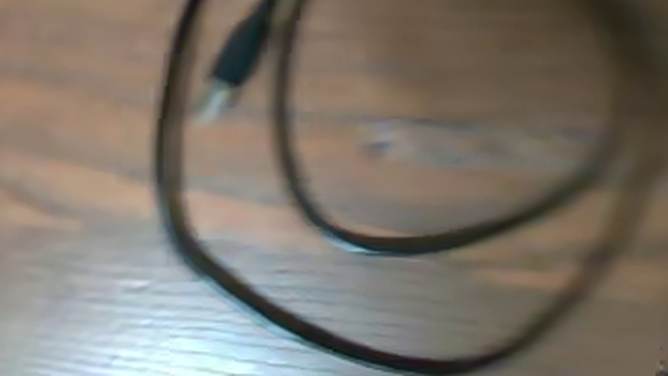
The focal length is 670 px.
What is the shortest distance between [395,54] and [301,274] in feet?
0.270

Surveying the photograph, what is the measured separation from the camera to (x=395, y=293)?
23.1cm

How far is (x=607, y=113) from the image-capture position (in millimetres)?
224

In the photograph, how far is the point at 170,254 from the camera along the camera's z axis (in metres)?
0.236

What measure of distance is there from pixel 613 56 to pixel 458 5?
5.3 centimetres

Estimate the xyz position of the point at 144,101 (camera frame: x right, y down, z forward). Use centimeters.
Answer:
(-6.8, -3.1, 23.5)

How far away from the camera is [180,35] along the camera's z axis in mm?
233

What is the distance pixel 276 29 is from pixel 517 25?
8.0 centimetres

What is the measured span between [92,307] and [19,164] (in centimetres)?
6.0

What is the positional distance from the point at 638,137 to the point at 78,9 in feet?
0.647

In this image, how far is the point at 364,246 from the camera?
23.1cm

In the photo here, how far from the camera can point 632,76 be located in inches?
8.78

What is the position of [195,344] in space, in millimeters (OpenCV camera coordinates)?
(-51, 57, 237)

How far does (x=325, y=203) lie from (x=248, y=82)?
5.0 centimetres

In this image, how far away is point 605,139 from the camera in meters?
0.224

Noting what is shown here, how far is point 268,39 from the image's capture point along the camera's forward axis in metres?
0.231

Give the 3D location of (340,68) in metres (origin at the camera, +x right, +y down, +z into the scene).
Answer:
(0.002, -0.040, 0.229)

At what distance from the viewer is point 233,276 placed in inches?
9.25
